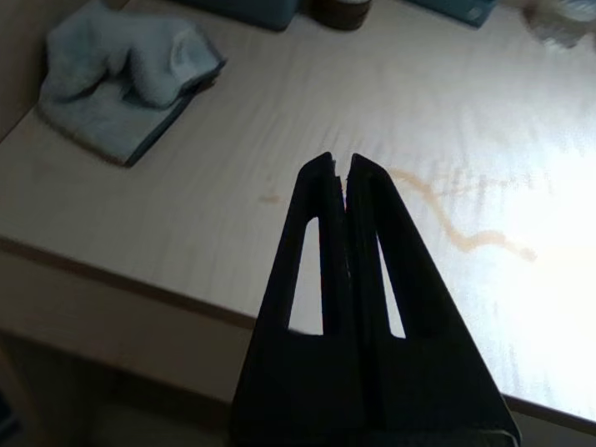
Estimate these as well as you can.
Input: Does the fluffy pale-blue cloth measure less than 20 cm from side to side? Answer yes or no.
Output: yes
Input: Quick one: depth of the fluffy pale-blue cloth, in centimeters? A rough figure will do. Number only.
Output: 42
